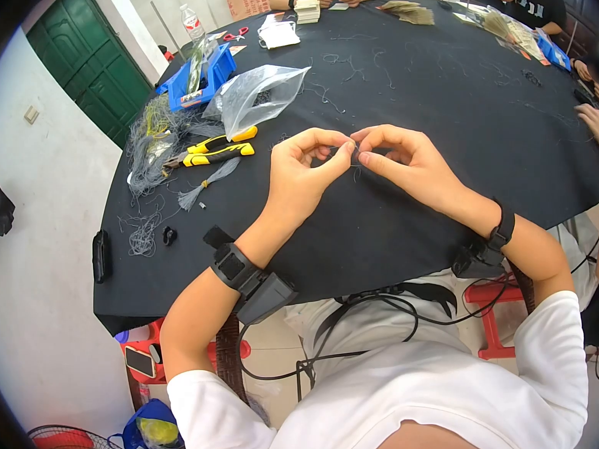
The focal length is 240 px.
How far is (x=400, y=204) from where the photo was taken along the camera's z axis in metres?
0.264

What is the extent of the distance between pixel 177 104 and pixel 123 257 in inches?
13.65

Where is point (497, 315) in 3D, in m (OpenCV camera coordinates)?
(0.873, 0.416, 0.707)

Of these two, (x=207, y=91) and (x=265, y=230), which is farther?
(x=207, y=91)

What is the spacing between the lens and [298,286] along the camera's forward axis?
26.9cm

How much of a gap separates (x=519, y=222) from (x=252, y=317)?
0.310 meters

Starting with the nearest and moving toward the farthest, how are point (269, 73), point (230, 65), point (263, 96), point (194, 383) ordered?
point (194, 383) < point (269, 73) < point (263, 96) < point (230, 65)

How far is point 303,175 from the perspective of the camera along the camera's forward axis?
0.704ft

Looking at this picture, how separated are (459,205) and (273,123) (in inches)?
12.41

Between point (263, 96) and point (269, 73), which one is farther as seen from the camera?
point (263, 96)

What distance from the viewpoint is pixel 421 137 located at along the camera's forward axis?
0.193 metres

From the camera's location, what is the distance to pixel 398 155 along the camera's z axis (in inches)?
10.28

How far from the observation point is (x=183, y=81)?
43.9 centimetres

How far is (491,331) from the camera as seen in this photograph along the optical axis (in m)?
0.628

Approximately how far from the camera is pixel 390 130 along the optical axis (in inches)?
8.22

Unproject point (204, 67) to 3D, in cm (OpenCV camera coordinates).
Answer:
(-21.7, -34.2, 39.8)

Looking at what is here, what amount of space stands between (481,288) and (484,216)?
34.10 inches

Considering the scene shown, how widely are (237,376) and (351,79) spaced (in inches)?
21.95

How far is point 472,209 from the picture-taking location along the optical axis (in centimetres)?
18.4

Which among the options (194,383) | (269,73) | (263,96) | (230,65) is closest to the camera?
(194,383)

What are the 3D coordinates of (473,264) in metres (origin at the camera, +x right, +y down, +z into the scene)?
(0.176, 0.042, 0.188)

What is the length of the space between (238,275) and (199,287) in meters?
0.046

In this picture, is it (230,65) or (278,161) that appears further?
(230,65)
